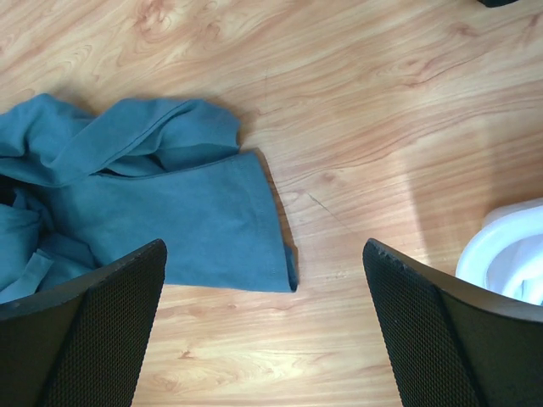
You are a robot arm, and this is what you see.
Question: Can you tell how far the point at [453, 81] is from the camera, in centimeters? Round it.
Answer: 23 cm

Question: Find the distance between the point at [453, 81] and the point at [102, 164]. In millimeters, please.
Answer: 300 mm

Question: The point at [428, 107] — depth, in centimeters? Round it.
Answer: 24 cm

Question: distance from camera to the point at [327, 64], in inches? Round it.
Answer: 10 in

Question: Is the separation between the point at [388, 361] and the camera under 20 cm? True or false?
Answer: false

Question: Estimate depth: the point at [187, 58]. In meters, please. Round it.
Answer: 0.29 m

